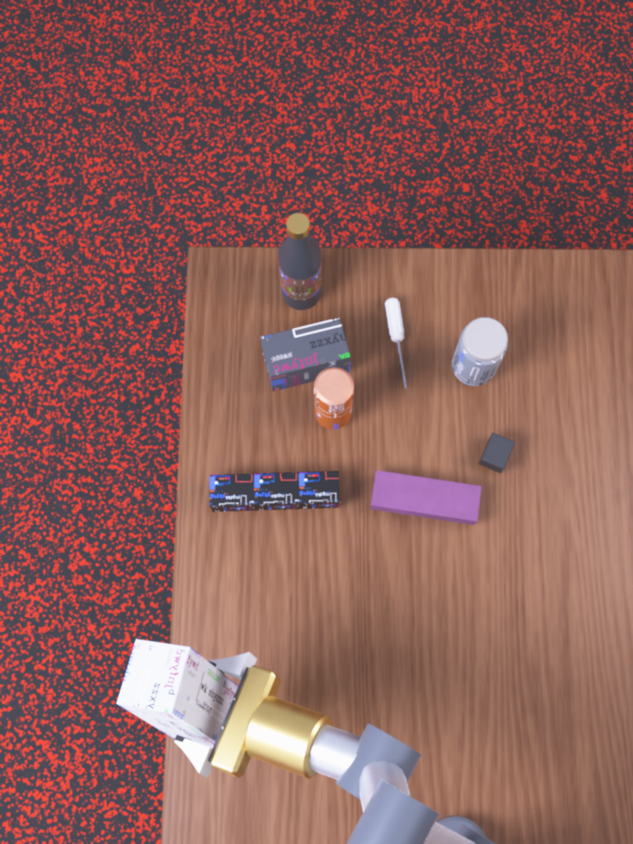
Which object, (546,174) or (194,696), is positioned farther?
(546,174)

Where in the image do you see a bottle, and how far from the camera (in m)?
(300,264), 1.479 m

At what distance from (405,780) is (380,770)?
3.2cm

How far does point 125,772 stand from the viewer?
2.156 metres

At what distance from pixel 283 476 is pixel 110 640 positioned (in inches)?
34.99

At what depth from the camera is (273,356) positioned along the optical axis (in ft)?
5.015

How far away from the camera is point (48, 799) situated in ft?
7.032

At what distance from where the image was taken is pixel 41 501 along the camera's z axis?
7.562 feet

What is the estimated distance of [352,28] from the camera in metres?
2.613

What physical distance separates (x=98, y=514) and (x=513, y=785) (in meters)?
1.158

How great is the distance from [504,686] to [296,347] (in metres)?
0.550

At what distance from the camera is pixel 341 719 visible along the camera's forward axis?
57.69 inches

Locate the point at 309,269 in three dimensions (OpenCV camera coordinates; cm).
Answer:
(-1.0, -21.0, 149.1)

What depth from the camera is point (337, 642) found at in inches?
58.78

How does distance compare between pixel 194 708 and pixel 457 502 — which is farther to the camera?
pixel 457 502

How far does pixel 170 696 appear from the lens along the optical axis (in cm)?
115.8

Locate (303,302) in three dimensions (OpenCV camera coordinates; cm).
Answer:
(-1.9, -17.6, 159.8)

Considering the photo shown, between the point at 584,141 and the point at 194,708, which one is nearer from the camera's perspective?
the point at 194,708
